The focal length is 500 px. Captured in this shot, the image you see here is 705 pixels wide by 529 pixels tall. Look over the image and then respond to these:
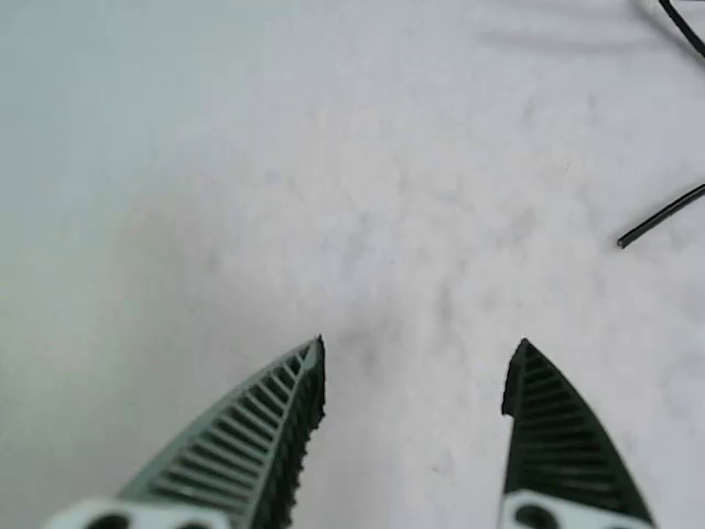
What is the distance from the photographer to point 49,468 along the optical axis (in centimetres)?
16.7

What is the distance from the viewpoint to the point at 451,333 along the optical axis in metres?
0.16

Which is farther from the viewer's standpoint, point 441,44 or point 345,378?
point 441,44

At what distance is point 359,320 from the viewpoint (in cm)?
16.6

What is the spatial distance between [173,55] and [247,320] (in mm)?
115

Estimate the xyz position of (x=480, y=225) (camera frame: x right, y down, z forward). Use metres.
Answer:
(0.047, -0.011, 0.169)

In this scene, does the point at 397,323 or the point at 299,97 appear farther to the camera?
the point at 299,97

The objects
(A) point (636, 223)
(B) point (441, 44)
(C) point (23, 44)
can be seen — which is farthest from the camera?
(C) point (23, 44)

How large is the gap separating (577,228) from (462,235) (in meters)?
0.04

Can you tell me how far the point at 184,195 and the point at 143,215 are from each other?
0.056 ft

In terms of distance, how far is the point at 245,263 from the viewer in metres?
0.18

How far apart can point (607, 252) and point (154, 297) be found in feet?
0.50

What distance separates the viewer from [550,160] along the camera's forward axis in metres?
0.17

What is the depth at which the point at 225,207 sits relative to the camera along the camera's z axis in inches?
7.26

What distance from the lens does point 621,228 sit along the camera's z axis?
0.16 m

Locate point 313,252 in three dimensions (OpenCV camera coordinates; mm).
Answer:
(-10, -2, 175)

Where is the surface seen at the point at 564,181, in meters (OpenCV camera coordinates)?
(0.075, -0.026, 0.169)

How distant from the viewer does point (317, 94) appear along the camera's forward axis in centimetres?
19.1

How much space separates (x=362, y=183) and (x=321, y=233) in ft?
0.08

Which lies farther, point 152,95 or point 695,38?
point 152,95

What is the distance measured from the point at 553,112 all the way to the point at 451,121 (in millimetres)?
35

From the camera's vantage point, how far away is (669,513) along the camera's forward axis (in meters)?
0.14

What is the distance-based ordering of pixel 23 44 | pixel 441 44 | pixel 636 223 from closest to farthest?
1. pixel 636 223
2. pixel 441 44
3. pixel 23 44
